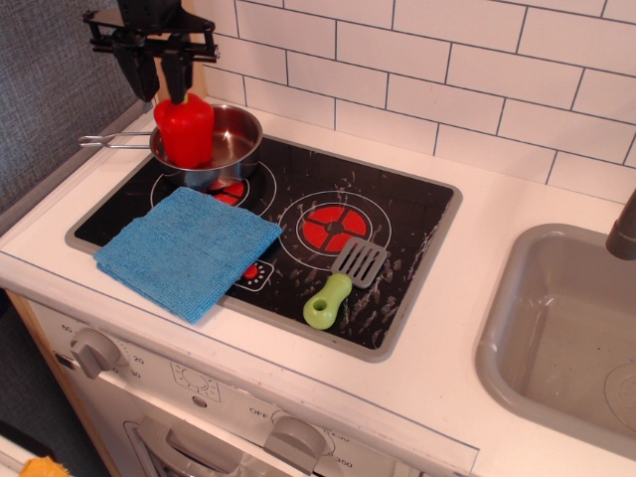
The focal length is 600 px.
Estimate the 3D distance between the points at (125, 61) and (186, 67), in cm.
4.7
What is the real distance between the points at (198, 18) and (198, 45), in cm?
1.9
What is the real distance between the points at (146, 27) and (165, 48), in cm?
2.2
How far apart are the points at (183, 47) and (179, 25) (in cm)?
1.6
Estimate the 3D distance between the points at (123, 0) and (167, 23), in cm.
3.3
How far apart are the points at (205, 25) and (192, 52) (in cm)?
2.4
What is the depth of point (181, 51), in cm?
44.5
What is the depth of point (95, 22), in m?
0.45
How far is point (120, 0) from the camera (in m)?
0.42
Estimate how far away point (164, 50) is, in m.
0.46
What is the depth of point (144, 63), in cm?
47.8
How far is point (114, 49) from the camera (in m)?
0.45
